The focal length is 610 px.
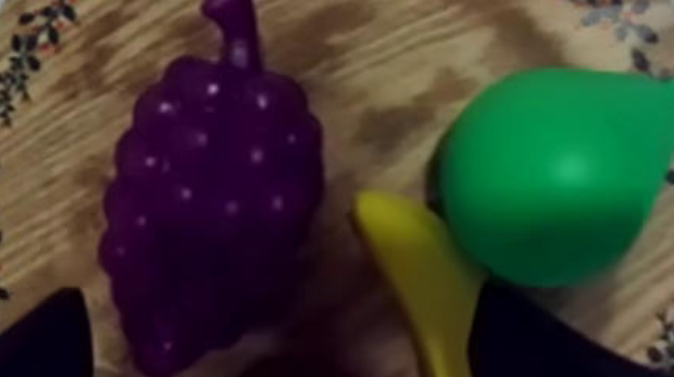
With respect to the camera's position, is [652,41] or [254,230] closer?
[254,230]

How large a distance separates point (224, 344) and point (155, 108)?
83 mm

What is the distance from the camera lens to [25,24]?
0.223 meters

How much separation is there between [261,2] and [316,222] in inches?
3.38

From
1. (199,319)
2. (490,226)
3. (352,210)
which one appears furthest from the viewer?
(352,210)

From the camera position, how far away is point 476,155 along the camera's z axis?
0.169m

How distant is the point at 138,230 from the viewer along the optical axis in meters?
0.179

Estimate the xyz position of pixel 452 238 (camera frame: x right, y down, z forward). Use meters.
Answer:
(0.037, 0.016, 0.189)

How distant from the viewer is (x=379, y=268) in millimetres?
202

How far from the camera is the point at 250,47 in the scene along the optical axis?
18.0cm

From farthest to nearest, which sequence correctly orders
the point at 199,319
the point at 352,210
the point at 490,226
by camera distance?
1. the point at 352,210
2. the point at 199,319
3. the point at 490,226

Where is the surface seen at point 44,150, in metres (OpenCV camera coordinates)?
(-0.120, -0.016, 0.229)

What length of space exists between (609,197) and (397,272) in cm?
7.1

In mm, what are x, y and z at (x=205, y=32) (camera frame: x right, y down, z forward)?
(-50, -61, 225)

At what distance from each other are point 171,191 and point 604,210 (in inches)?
4.92

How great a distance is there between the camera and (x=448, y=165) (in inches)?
7.08

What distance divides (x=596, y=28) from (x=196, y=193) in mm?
152

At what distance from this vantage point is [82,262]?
0.761ft

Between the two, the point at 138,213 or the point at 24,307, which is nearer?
the point at 138,213

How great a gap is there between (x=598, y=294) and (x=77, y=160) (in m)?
0.211

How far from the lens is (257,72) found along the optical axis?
0.178 metres

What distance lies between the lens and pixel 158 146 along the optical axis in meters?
0.176
